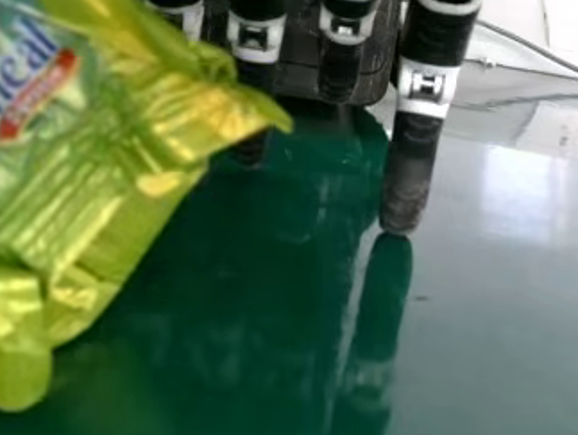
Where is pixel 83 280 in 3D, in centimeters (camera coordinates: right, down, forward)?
(-2.7, 0.9, 8.6)

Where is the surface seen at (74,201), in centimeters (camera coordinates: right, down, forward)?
(-2.7, -0.2, 8.1)

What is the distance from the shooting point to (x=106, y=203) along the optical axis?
0.082 metres

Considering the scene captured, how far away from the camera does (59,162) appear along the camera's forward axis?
3.16 inches

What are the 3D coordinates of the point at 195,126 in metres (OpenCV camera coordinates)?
(-0.011, -0.011, 0.079)

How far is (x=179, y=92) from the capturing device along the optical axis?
0.256 ft

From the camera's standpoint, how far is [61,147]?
80 millimetres

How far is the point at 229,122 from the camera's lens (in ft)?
0.262

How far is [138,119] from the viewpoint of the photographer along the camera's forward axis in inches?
3.13

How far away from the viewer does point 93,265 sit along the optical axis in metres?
0.086

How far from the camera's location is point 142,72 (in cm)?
7.8

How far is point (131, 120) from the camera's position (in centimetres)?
8.0
